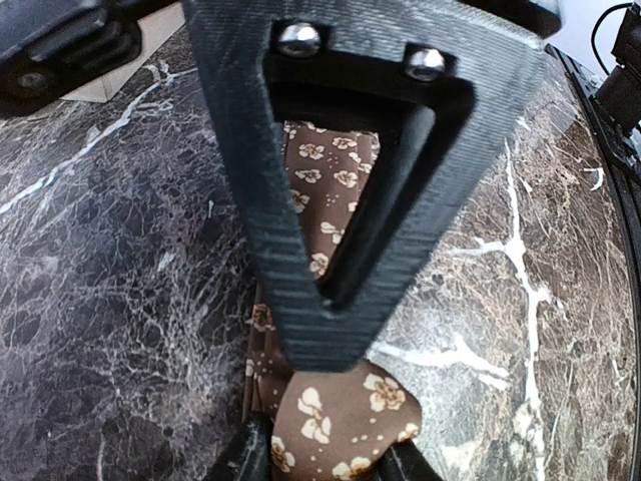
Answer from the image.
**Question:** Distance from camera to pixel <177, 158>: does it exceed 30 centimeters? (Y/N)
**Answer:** N.

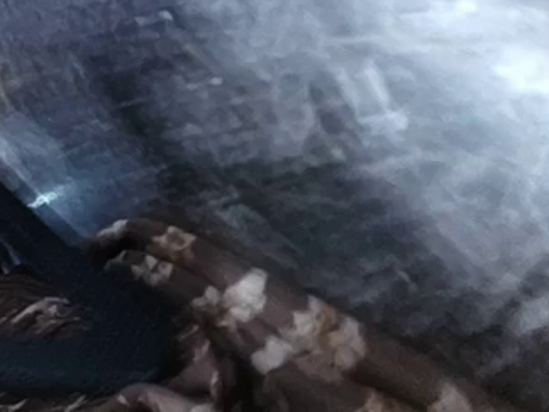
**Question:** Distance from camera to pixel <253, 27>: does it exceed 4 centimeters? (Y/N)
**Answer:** Y.

